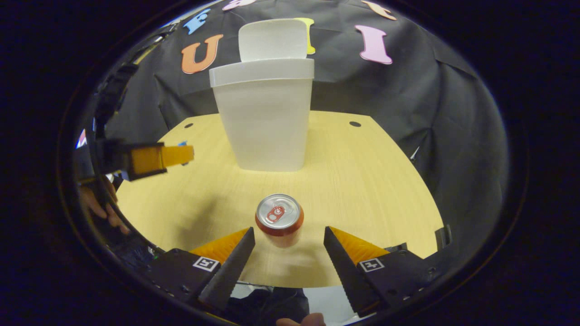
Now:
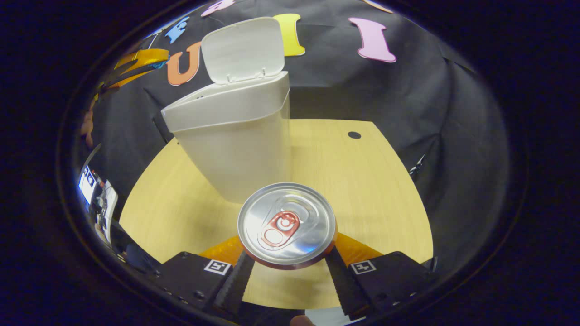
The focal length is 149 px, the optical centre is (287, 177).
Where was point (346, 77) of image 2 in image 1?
[349, 75]
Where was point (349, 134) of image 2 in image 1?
[350, 123]
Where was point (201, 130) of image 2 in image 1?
[252, 84]
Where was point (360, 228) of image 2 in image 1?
[371, 189]
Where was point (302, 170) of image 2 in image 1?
[313, 145]
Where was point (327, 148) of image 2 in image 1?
[333, 131]
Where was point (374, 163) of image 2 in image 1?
[375, 144]
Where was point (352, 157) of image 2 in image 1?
[355, 138]
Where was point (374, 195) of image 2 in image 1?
[378, 166]
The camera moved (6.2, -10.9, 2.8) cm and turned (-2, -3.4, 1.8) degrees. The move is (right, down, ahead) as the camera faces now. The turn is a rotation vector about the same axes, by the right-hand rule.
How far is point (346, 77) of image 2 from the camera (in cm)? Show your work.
In image 1: (349, 75)
Lens distortion: too large to triangulate
Estimated depth ≈ 41.4 cm
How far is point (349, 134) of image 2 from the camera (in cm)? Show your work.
In image 1: (350, 123)
Lens distortion: too large to triangulate
Estimated depth ≈ 50.4 cm
